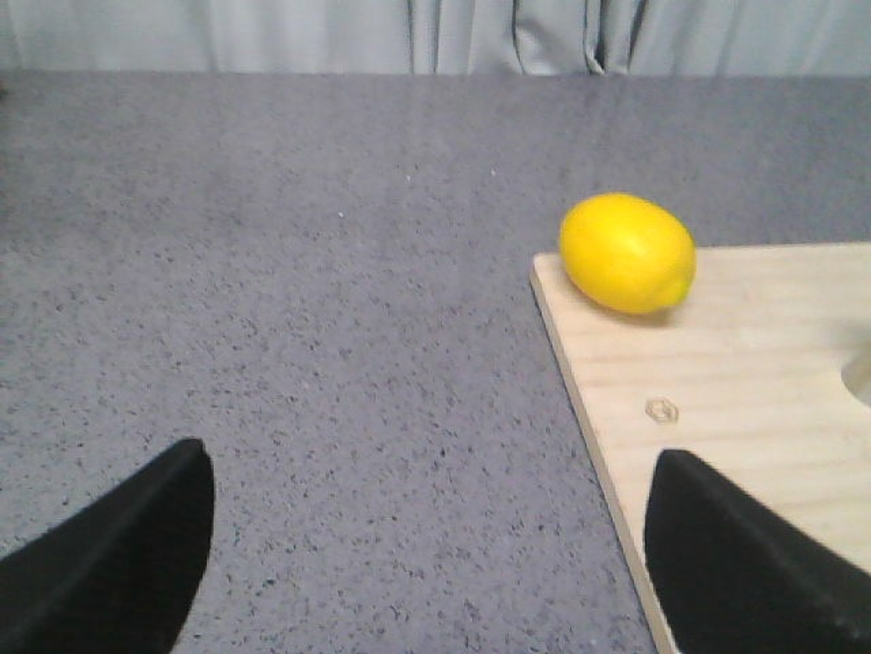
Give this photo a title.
Lemon on the Corner of a Wooden Board.
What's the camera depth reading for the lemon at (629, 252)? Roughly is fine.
about 38 centimeters
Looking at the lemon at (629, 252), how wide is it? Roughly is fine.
about 8 centimeters
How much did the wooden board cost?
I can't tell the board's price from a photo.
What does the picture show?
A yellow lemon sits on the corner of a light wooden board on a grey speckled surface, with two black gripper fingers in the foreground.
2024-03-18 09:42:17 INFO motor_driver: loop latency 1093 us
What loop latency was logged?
The logged loop latency was 1093 us.
